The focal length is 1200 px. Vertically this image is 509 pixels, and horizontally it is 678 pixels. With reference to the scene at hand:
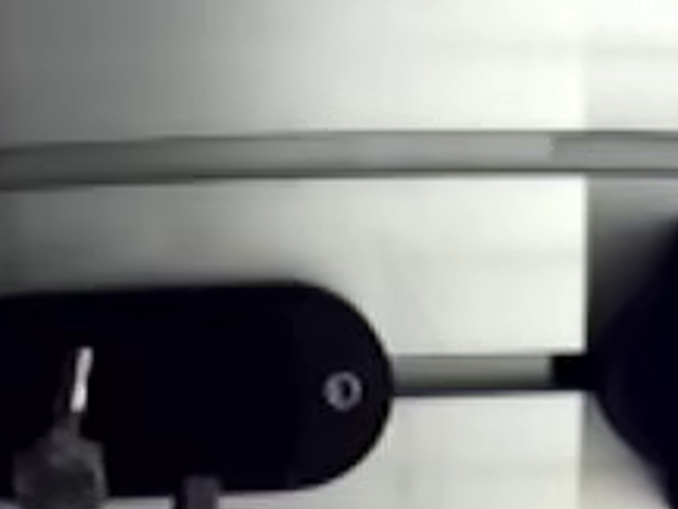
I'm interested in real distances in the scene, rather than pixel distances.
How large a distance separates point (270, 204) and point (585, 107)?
0.07 metres

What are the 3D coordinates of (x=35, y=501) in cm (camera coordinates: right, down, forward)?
(-5.5, 4.5, 21.1)

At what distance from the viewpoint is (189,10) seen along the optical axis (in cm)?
25.1

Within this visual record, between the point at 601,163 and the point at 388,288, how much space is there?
5.8 cm

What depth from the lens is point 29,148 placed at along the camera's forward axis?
9.97 inches

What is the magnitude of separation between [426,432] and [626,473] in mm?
51

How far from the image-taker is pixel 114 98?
25.2 cm

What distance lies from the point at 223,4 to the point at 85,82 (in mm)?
34

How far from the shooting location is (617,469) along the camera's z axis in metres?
0.28

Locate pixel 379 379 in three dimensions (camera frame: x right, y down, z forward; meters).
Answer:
(0.009, 0.027, 0.257)

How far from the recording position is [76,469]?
0.21m

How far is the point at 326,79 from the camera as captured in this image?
256 millimetres

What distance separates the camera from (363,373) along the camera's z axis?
0.26m

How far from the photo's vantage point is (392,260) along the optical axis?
0.26m

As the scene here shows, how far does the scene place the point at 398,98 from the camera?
0.26m

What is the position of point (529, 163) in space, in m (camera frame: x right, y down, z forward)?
(0.043, -0.021, 0.271)
